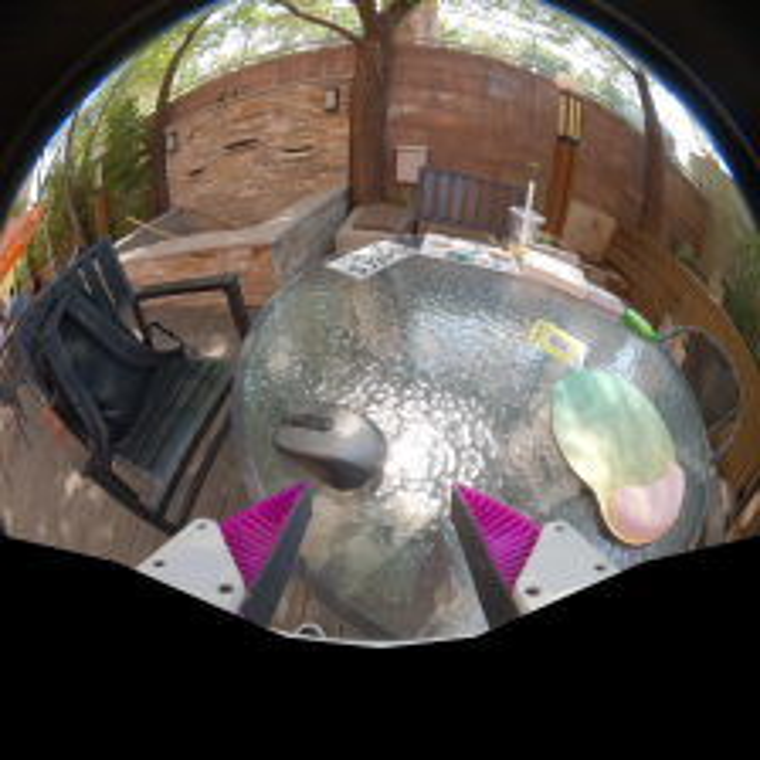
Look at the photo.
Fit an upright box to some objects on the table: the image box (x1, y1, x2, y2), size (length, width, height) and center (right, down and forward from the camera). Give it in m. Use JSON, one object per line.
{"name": "gray computer mouse", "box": [275, 404, 387, 489], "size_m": [0.082, 0.055, 0.033], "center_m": [-0.038, 0.053, 0.228]}

